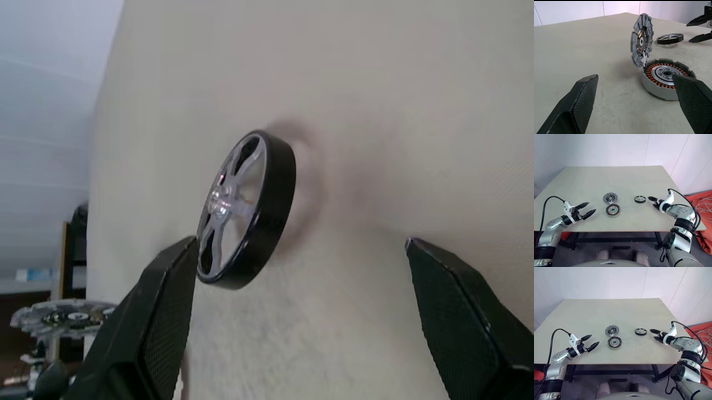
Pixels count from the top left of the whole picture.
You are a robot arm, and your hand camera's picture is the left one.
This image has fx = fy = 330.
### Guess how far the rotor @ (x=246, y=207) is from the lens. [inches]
The rotor @ (x=246, y=207) sits about 5.4 in away.

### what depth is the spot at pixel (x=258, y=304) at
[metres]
It's about 0.169 m away.

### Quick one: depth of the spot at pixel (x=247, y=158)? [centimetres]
About 15.1 cm.

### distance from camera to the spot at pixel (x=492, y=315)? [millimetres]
That's 67 mm.

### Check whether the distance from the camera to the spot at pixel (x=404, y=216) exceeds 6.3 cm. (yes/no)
Yes

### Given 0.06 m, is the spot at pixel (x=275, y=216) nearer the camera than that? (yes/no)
No

